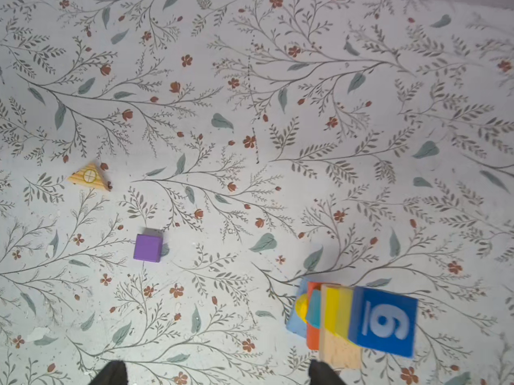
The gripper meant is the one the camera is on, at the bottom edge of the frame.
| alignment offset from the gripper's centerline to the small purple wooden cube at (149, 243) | 8 cm left / 8 cm down. |
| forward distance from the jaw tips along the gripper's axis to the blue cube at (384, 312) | 5 cm. |
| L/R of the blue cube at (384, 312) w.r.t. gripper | Right. |
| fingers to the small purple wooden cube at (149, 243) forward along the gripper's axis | 23 cm. |
